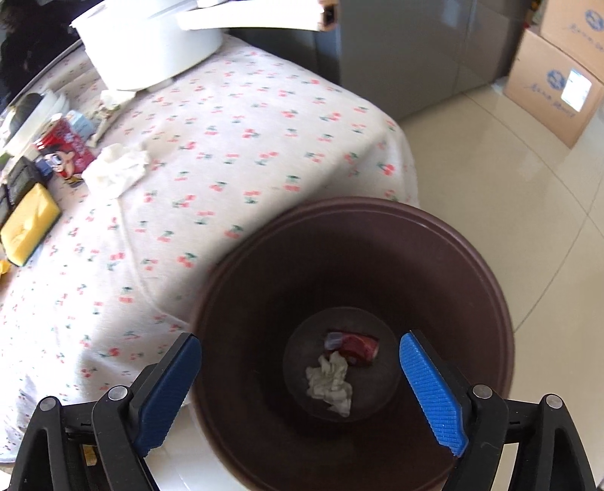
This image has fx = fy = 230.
- the spot at pixel [495, 325] depth value: 6.6 inches
- the spot at pixel [187, 216]–the spot at pixel [338, 268] distance: 6.8 inches
- depth margin the spot at pixel [338, 268] over the spot at pixel [81, 331]: 5.1 inches
- the spot at pixel [296, 450] distance from viewpoint: 8.2 inches
- the spot at pixel [434, 220] depth: 8.3 inches
